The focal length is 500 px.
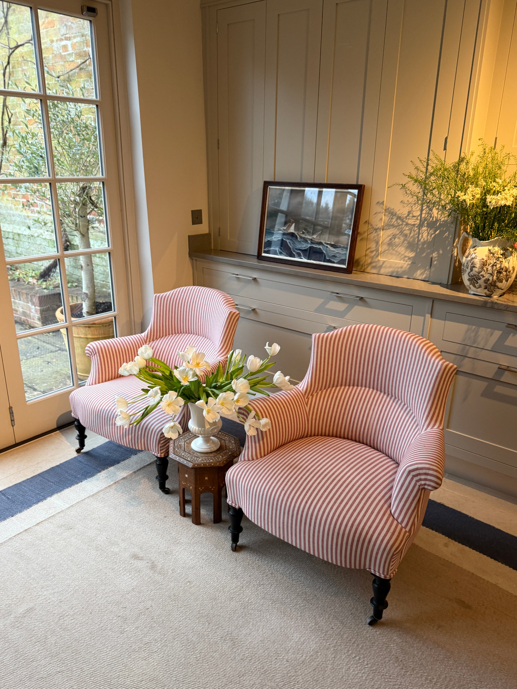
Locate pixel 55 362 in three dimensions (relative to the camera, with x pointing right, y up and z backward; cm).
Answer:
(-118, -10, -289)

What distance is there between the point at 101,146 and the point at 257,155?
0.92m

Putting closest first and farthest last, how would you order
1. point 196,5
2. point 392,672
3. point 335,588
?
1. point 392,672
2. point 335,588
3. point 196,5

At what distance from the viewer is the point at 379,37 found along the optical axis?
243 cm

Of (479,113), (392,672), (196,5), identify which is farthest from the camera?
(196,5)

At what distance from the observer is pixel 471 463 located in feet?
8.16

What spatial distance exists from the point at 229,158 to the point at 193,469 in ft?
6.82

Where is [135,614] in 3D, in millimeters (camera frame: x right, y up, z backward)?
(-426, -941, -1730)

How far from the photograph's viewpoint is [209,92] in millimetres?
3186

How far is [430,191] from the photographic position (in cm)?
242

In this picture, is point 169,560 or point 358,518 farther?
point 169,560

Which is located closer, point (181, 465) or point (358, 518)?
point (358, 518)

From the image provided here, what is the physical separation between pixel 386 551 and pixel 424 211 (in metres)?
1.68

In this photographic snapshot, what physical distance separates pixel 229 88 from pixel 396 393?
219cm

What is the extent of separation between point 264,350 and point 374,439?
4.12 feet

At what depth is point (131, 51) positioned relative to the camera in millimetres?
2779

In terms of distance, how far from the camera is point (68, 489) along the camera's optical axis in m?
2.40

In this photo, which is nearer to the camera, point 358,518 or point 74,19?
point 358,518

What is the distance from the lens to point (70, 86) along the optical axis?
267 centimetres

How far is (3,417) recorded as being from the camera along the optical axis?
2688mm

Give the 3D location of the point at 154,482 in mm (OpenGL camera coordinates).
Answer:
(-514, -680, -2447)

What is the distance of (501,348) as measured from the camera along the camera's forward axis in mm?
2232

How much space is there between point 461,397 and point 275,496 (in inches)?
46.4
